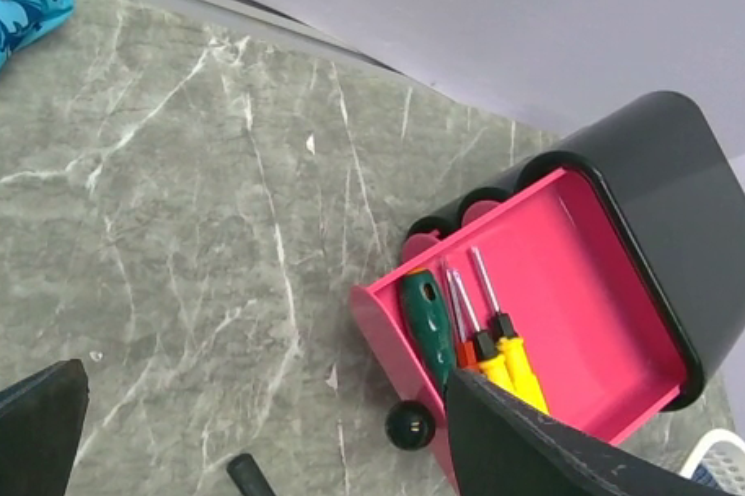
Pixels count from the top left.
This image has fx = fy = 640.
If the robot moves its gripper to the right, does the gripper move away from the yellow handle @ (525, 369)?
no
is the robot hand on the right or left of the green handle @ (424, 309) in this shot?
left
